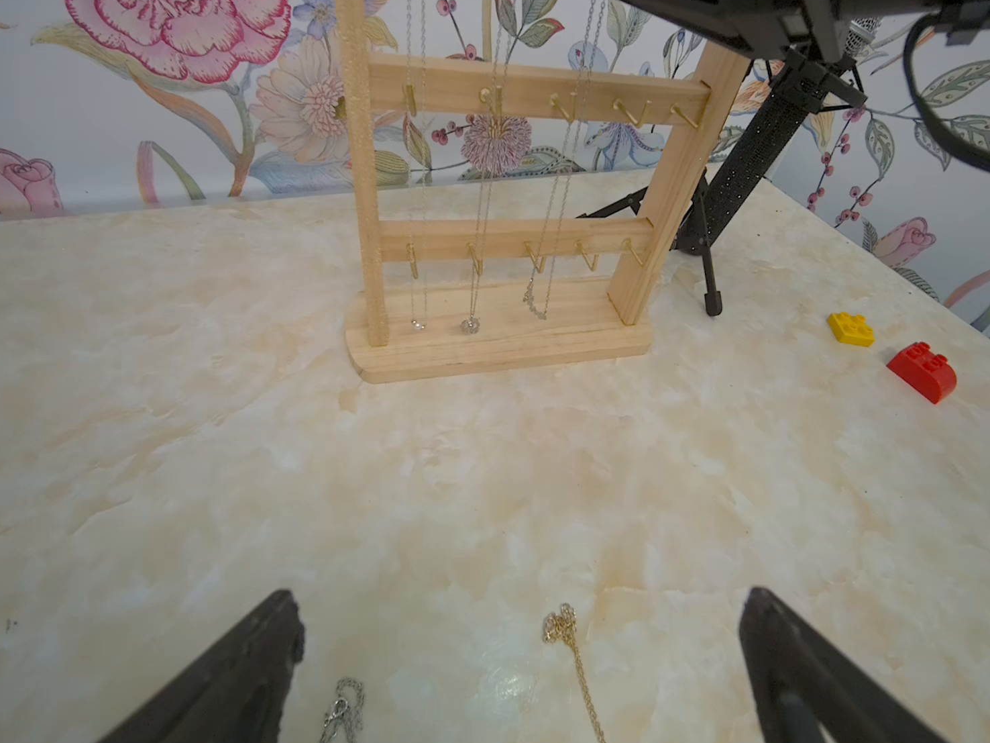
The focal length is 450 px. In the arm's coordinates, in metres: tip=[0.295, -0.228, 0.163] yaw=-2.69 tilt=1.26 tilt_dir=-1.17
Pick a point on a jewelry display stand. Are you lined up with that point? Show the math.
Jewelry display stand: at (498, 352)
Going straight down, the gripper lands at: (469, 736)
Offset right in the image ≈ 0.002 m
Offset up in the image ≈ 0.218 m
Image right, in the arm's axes = (cos(yaw), sin(yaw)) = (cos(-2.69), sin(-2.69)) = (-0.900, -0.436)
Image up, in the arm's axes = (-sin(yaw), cos(yaw)) = (0.436, -0.900)
Move = offset right * image right + offset up * image up = 0.002 * (-0.900, -0.436) + 0.218 * (0.436, -0.900) = (0.093, -0.197) m
New position = tip + move = (0.295, -0.228) + (0.093, -0.197) = (0.388, -0.425) m
Length of the move = sqrt(0.093^2 + (-0.197)^2) = 0.218 m
Lined up (within 0.02 m)? 0.218 >= 0.02, so no
